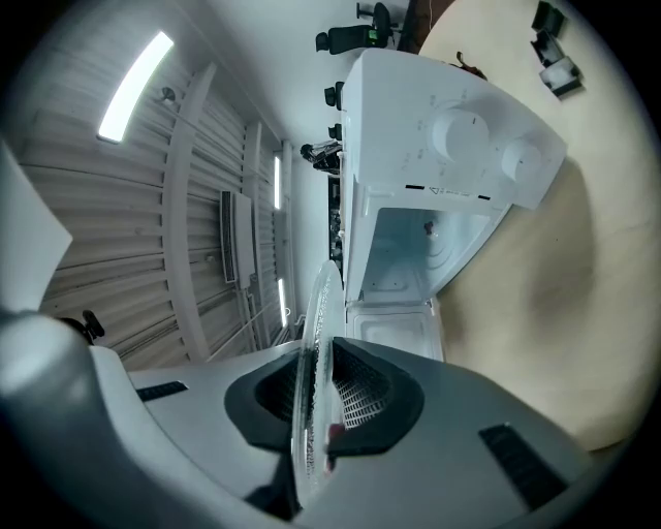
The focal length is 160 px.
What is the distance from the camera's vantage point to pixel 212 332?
2036 millimetres

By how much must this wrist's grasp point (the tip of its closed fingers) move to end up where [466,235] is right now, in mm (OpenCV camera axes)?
(248, -101, 111)

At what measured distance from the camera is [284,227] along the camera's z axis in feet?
13.438

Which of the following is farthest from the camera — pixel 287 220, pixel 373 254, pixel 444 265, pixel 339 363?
pixel 287 220

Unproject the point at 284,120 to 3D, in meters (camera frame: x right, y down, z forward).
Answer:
(-0.967, -3.150, 2.680)

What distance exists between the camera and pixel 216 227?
2.225 meters

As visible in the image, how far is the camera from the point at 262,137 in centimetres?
307.2

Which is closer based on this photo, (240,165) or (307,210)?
(240,165)

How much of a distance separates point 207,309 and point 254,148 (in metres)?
3.209

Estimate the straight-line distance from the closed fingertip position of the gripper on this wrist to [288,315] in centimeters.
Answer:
470.7

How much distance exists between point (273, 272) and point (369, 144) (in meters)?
4.396

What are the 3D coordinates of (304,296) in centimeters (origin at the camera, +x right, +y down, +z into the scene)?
(-73.0, 102.6, 463.6)

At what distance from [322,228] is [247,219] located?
2118 mm

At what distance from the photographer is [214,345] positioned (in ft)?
6.671

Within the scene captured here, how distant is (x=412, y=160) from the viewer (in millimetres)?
96

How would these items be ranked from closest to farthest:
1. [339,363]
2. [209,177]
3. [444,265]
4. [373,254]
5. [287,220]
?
[339,363] → [444,265] → [373,254] → [209,177] → [287,220]

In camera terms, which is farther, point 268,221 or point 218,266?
point 268,221

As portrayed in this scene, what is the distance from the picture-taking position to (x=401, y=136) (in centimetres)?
8.3

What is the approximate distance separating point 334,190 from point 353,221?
4.399 metres

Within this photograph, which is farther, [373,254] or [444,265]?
[373,254]

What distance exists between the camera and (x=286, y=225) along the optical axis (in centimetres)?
408.8

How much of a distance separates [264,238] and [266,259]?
1.836 ft

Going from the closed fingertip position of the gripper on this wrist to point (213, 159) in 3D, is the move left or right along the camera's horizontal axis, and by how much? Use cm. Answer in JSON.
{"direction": "left", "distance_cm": 184.3}

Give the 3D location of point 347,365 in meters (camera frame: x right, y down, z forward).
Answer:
(0.012, 0.065, 0.087)

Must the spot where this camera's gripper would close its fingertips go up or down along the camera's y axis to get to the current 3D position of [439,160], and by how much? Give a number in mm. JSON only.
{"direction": "up", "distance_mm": 131}

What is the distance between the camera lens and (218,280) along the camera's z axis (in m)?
2.295

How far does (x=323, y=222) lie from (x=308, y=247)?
0.818m
